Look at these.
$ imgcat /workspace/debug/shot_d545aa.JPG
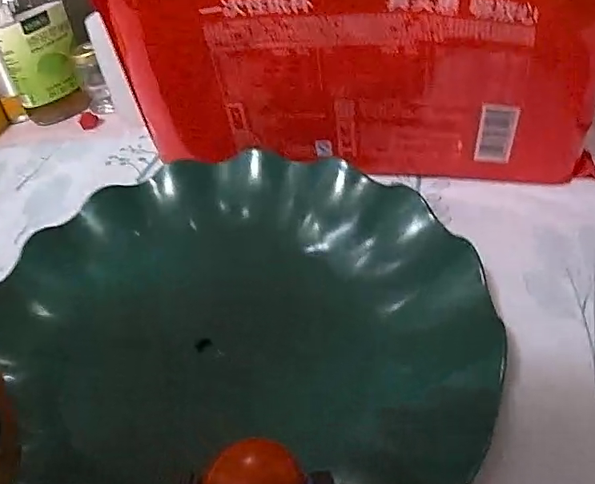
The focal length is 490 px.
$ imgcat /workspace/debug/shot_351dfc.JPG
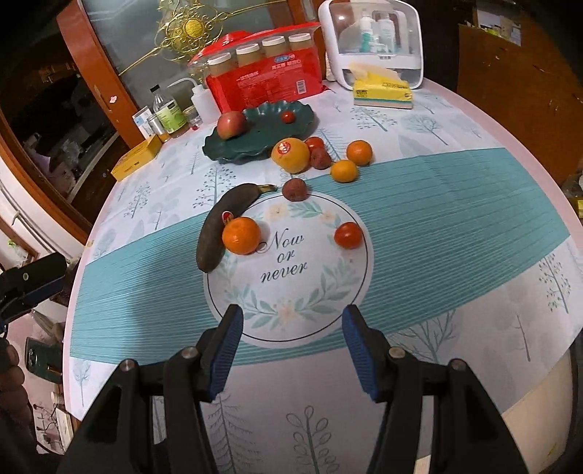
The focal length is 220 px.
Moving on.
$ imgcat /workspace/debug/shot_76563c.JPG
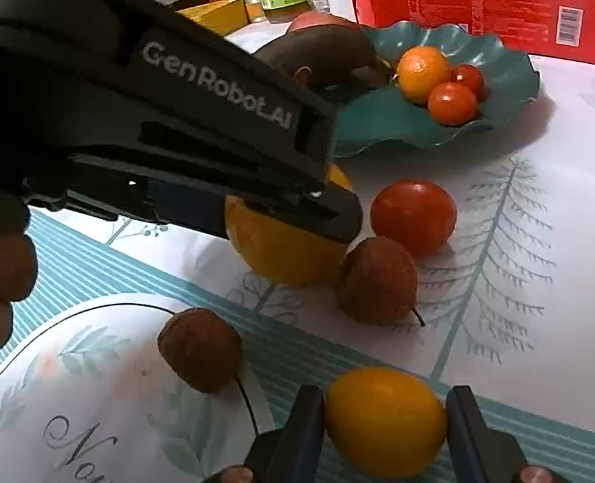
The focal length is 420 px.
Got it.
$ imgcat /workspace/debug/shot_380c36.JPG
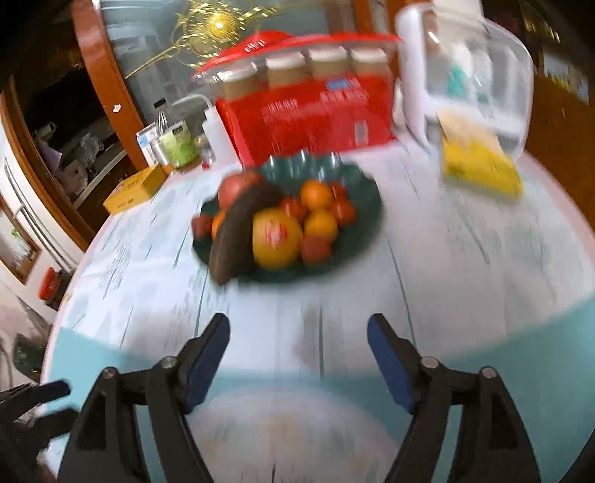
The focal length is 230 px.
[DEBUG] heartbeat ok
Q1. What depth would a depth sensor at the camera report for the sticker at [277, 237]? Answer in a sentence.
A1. The distance between the lens and the sticker at [277, 237] is 20.4 cm.

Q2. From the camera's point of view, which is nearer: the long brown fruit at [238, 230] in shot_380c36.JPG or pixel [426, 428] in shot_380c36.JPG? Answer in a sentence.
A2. Comparing the long brown fruit at [238, 230] in shot_380c36.JPG with pixel [426, 428] in shot_380c36.JPG, the nearer to the camera is pixel [426, 428] in shot_380c36.JPG.

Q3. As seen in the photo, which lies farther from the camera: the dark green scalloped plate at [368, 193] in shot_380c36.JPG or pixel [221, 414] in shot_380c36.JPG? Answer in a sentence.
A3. Checking the dark green scalloped plate at [368, 193] in shot_380c36.JPG against pixel [221, 414] in shot_380c36.JPG, the farther from the camera turns out to be the dark green scalloped plate at [368, 193] in shot_380c36.JPG.

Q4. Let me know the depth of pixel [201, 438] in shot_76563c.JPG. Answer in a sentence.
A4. From the lens, pixel [201, 438] in shot_76563c.JPG is about 14.2 cm away.

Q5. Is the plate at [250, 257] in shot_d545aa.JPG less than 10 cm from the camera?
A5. No.

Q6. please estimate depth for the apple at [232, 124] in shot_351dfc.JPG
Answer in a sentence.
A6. The apple at [232, 124] in shot_351dfc.JPG is at a depth of 39.0 cm.

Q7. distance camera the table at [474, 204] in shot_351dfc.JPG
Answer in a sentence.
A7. The table at [474, 204] in shot_351dfc.JPG appears at a camera distance of 22.6 cm.

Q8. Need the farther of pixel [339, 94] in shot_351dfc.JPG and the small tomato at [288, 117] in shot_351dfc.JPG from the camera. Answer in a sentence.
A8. Comparing the small tomato at [288, 117] in shot_351dfc.JPG and pixel [339, 94] in shot_351dfc.JPG, the more distant object is pixel [339, 94] in shot_351dfc.JPG.

